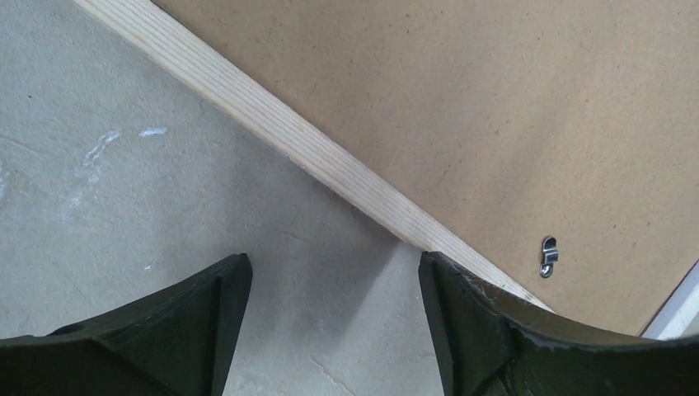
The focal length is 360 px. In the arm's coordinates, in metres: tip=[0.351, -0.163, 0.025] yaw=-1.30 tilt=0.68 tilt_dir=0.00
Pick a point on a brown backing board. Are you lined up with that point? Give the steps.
Brown backing board: pixel (513, 105)
Spot straight below the gripper: (331, 252)
Gap right in the picture: about 0.079 m
Gap up in the picture: about 0.065 m
Picture right, in the arm's axes = (cos(yaw), sin(yaw)) = (cos(-1.30), sin(-1.30)) = (0.267, -0.964)
Picture up, in the arm's axes = (-sin(yaw), cos(yaw)) = (0.964, 0.267)
Move = gap right * picture right + gap up * picture up = 0.079 * (0.267, -0.964) + 0.065 * (0.964, 0.267) = (0.084, -0.059) m
New position = tip + move = (0.351, -0.163) + (0.084, -0.059) = (0.435, -0.222) m
Distance to move = sqrt(0.084^2 + (-0.059)^2) = 0.103 m
Lined up (within 0.02 m)? 0.103 >= 0.02, so no
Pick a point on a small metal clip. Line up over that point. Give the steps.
Small metal clip: pixel (549, 251)
Spot straight below the gripper: (331, 252)
Gap right in the picture: about 0.109 m
Gap up in the picture: about -0.004 m
Picture right, in the arm's axes = (cos(yaw), sin(yaw)) = (cos(-1.30), sin(-1.30)) = (0.267, -0.964)
Picture up, in the arm's axes = (-sin(yaw), cos(yaw)) = (0.964, 0.267)
Move = gap right * picture right + gap up * picture up = 0.109 * (0.267, -0.964) + (-0.004) * (0.964, 0.267) = (0.025, -0.106) m
New position = tip + move = (0.351, -0.163) + (0.025, -0.106) = (0.376, -0.269) m
Distance to move = sqrt(0.025^2 + (-0.106)^2) = 0.109 m
Lined up before moving (within 0.02 m)? 0.109 >= 0.02, so no
